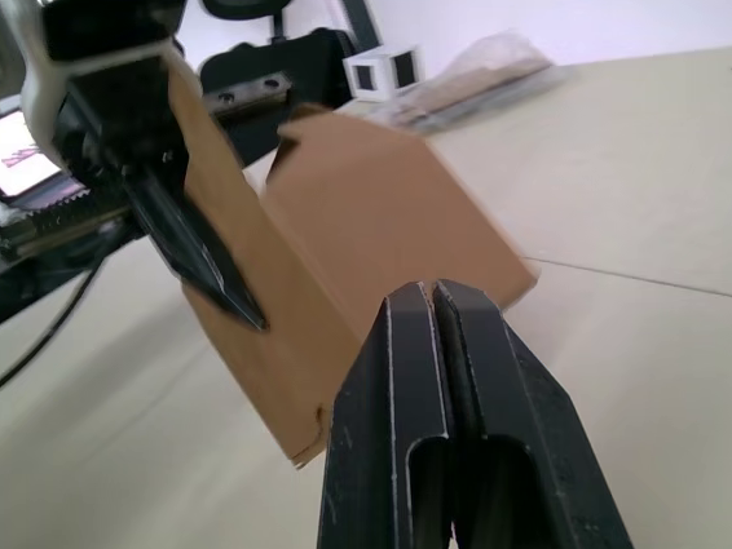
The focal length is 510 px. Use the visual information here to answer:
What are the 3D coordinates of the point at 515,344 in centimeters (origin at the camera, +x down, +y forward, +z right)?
(1.0, 7.1, 2.1)

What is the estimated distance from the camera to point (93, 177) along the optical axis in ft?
0.669

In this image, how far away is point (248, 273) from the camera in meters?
0.151

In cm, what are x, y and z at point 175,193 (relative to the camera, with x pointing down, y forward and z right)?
(-2.8, 18.0, -6.7)

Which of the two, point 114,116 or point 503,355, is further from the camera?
point 114,116

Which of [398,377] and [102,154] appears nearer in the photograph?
[398,377]

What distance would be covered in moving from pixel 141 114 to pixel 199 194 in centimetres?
4.5

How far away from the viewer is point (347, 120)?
193 mm

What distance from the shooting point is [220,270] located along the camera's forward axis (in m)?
0.154

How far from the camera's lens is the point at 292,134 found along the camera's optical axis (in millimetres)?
182

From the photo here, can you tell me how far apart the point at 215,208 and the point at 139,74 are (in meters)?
0.072

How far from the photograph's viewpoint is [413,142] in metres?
0.192

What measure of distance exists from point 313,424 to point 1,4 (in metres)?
0.181

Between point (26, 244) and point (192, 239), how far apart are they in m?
0.078

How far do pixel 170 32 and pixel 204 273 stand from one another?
103mm

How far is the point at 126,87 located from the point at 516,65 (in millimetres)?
541

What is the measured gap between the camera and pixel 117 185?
198 mm

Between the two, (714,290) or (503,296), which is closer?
(503,296)

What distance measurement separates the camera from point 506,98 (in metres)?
0.592

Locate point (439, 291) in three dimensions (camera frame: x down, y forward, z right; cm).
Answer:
(0.3, 8.5, 1.2)

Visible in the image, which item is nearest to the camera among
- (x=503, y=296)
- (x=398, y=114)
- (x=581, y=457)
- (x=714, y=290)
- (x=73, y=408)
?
(x=581, y=457)

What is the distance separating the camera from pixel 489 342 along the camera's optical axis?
6.9 centimetres

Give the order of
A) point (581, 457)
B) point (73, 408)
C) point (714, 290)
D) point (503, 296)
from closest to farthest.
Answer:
point (581, 457) → point (503, 296) → point (714, 290) → point (73, 408)
